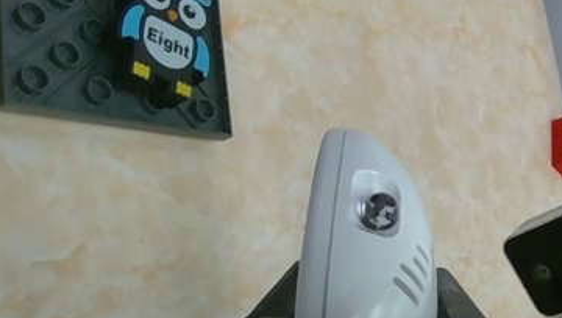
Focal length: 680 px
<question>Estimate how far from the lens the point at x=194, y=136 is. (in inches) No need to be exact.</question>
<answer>Approx. 16 in</answer>
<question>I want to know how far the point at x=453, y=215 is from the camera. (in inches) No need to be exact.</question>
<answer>Approx. 22 in</answer>
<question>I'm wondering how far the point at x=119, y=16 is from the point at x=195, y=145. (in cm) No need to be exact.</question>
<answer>Approx. 8 cm</answer>
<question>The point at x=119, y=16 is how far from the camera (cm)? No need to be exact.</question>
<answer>Approx. 35 cm</answer>
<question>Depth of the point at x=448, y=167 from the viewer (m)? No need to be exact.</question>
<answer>Approx. 0.58 m</answer>
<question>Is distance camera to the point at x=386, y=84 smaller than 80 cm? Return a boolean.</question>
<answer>True</answer>
